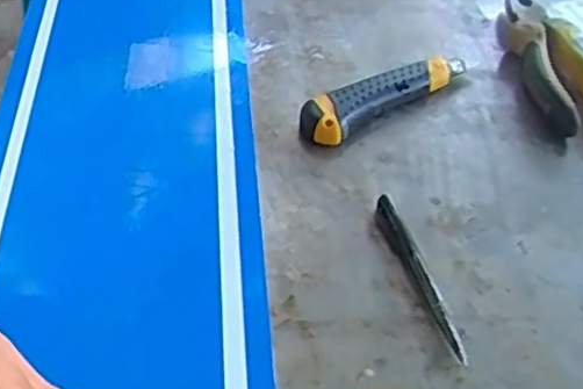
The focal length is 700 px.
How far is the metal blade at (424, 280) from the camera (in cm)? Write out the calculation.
Opposite edges: (377, 201), (467, 363)
Physical size across the line of sight ~ 11.6 cm
Apparent size = sqrt((467 - 377)**2 + (363 - 201)**2) = 185 px
Depth = focal length * physical size / apparent size = 700 * 11.6 / 185 = 43.9 cm
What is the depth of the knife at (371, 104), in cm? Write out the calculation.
Opposite edges: (299, 134), (463, 61)
Physical size across the line of sight ~ 14.1 cm
Apparent size = sqrt((463 - 299)**2 + (134 - 61)**2) = 180 px
Depth = focal length * physical size / apparent size = 700 * 14.1 / 180 = 54.8 cm
